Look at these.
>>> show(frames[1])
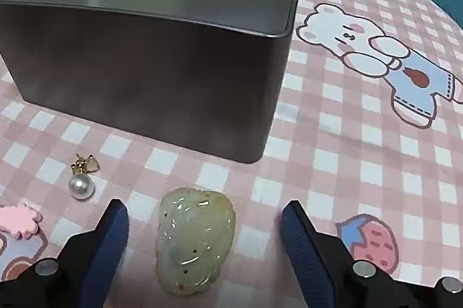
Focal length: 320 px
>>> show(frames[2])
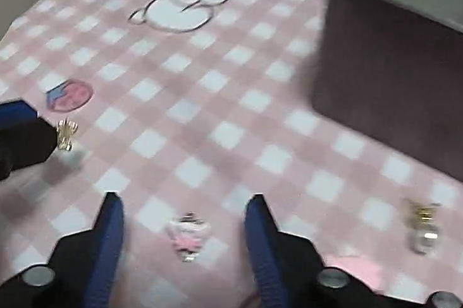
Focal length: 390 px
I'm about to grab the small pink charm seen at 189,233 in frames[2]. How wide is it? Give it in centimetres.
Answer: 1.6 cm
